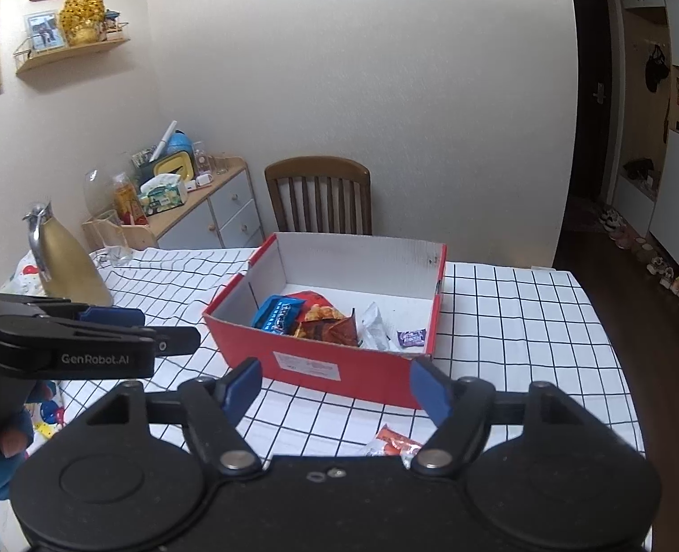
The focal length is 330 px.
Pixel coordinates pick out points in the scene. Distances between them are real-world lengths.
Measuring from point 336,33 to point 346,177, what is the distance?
0.533 m

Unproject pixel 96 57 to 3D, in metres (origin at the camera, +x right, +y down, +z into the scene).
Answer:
(-0.867, -0.796, 0.752)

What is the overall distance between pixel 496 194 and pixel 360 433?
1.087 m

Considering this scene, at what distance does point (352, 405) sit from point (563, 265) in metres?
1.952

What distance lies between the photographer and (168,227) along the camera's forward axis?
0.865 metres

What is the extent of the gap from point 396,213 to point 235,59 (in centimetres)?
88.3

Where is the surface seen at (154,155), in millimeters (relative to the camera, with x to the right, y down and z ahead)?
(-704, -467, 1074)

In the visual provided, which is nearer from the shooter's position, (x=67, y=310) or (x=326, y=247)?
(x=67, y=310)

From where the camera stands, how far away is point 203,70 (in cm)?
106.4

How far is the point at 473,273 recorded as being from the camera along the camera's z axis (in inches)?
22.41

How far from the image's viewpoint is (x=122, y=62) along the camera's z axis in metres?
0.880

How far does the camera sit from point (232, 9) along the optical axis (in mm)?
899

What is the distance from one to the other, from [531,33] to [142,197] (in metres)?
1.407

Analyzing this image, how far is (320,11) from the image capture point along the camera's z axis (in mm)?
876

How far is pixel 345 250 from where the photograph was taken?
0.523m

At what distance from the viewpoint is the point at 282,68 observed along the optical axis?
3.372 ft

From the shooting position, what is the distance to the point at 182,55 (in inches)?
40.42

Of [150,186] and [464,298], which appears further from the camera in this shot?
[150,186]

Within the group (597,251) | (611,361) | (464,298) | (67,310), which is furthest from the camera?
(597,251)

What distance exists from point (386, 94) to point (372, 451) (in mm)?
1084

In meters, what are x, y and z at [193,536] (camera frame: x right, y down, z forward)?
(-0.022, 0.039, 0.035)

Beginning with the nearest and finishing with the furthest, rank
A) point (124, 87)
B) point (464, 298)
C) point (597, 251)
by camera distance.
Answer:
point (464, 298), point (124, 87), point (597, 251)

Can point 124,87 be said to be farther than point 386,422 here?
Yes
